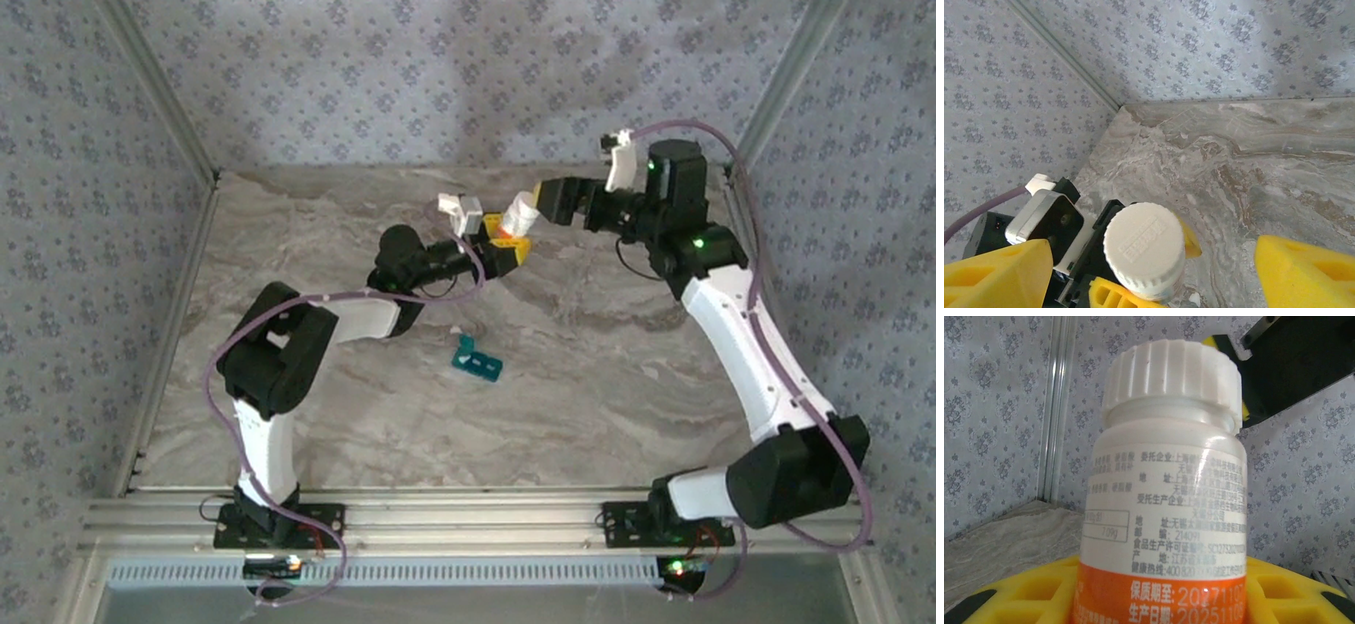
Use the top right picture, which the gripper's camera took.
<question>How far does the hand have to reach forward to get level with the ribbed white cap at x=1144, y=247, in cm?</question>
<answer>Estimated 2.6 centimeters.</answer>
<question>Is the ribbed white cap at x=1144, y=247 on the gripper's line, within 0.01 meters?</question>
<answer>No</answer>
